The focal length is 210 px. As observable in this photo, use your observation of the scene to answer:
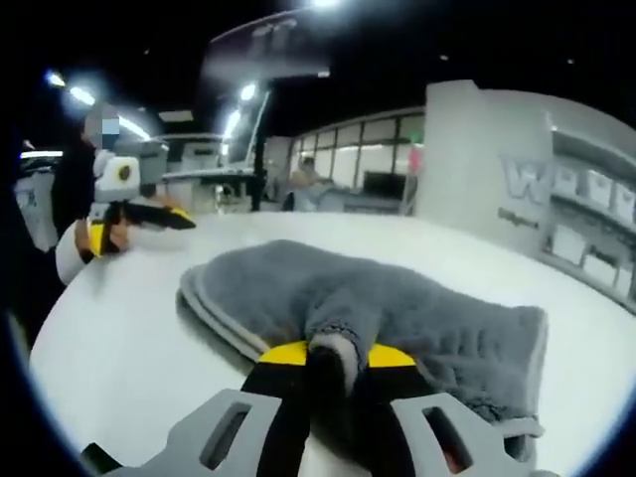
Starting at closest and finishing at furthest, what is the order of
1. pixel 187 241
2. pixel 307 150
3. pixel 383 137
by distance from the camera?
pixel 187 241 → pixel 383 137 → pixel 307 150

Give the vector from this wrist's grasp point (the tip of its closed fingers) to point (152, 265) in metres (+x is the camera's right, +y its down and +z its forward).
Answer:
(-0.250, -0.031, 0.076)

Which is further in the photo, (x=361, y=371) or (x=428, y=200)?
(x=428, y=200)

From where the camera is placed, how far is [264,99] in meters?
0.473

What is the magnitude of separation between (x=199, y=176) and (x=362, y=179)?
166.09 inches

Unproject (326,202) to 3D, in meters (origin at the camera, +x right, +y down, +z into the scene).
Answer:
(-0.064, -0.521, 2.392)

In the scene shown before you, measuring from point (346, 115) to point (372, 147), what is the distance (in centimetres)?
112.6

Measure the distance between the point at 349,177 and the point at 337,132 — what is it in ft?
4.284

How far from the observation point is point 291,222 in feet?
1.782

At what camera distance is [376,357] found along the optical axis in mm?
90

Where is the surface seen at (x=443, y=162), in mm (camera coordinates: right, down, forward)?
(1429, -1088, 2268)

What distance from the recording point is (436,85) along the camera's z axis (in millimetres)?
2014

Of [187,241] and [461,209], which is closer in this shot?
[187,241]

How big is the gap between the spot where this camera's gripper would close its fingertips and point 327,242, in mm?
279

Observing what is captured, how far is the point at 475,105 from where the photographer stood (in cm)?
174.4

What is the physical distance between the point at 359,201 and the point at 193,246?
88.56 inches

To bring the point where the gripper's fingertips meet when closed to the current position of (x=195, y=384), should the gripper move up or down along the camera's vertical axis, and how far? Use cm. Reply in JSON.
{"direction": "down", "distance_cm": 2.7}

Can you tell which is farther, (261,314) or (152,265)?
(152,265)

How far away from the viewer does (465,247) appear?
0.542m

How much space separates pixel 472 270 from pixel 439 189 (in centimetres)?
244.7

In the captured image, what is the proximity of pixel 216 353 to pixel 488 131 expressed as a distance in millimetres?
2967

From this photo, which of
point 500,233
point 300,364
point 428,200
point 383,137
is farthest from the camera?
point 383,137

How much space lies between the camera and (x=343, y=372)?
79 mm

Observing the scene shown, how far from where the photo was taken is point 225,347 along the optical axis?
0.121 m

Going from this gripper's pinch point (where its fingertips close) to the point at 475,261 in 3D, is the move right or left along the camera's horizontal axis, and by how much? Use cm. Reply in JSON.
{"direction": "right", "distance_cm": 32.6}

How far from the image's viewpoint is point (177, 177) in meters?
0.433

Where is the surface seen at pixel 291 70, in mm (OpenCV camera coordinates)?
(-119, -525, 449)
